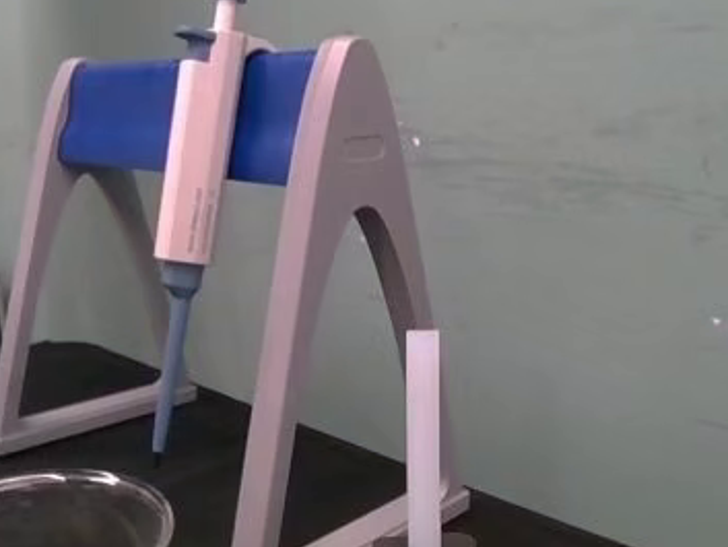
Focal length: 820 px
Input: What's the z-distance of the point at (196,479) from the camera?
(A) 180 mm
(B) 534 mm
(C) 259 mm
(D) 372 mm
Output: B
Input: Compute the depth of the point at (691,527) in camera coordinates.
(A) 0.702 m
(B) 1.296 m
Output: A
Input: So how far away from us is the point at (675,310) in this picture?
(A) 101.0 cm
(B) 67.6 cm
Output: B
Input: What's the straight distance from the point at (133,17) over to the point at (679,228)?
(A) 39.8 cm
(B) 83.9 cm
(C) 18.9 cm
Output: B
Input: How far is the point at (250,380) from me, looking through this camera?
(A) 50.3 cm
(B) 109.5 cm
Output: B
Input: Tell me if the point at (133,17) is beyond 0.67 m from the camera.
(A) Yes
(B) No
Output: A
